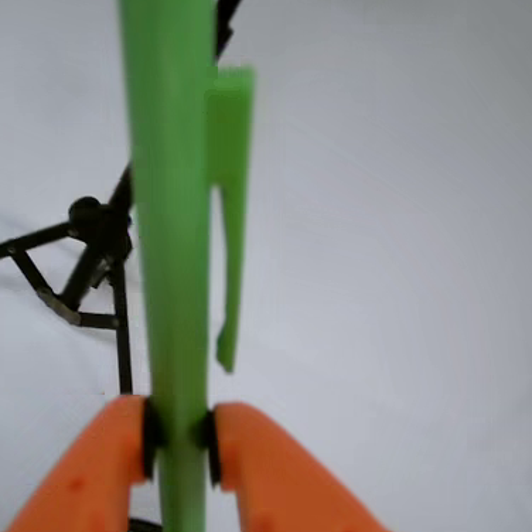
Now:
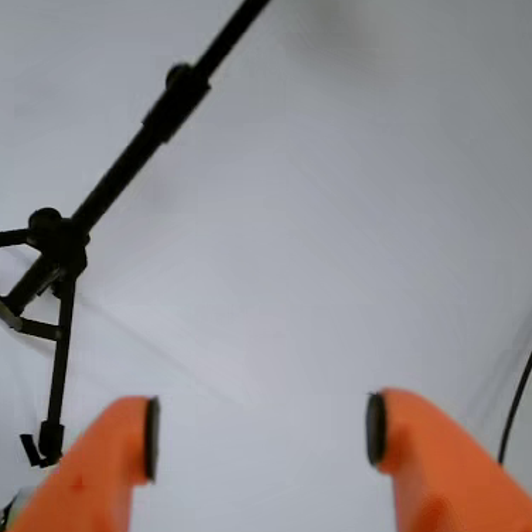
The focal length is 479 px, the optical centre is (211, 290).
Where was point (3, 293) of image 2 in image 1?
[57, 290]
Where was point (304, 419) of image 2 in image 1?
[390, 376]
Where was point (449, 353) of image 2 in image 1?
out of view
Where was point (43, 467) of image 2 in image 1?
hidden
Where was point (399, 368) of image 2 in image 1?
[491, 308]
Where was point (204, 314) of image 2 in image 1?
[264, 282]
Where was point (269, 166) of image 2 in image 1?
[311, 108]
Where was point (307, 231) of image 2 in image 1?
[364, 173]
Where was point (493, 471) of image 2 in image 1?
on the gripper
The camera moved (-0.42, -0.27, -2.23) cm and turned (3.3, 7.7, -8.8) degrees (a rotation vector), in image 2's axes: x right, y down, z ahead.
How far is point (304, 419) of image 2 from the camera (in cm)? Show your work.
In image 1: (390, 376)
Lens distortion: small
With the camera's turn undone = (390, 376) rotated by (-3.3, -7.7, 8.8) degrees = (305, 422)
Disparity in y = 422 − 419 = 3 px, too small to triangulate
Depth by eye ≈ 49.9 cm
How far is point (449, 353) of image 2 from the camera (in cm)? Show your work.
In image 1: out of view, so can't triangulate
Depth by eye ≈ 47.6 cm
